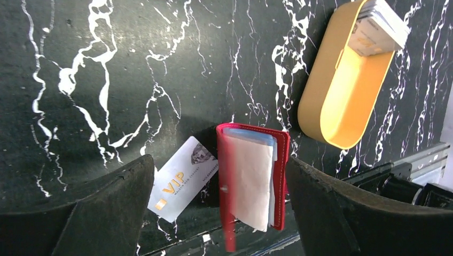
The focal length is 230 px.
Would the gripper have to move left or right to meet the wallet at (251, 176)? That's right.
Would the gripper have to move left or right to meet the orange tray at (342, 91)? That's right.
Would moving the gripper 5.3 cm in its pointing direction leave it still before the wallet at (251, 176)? no
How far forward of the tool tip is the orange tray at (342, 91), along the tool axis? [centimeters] That'd be 17.7 cm.
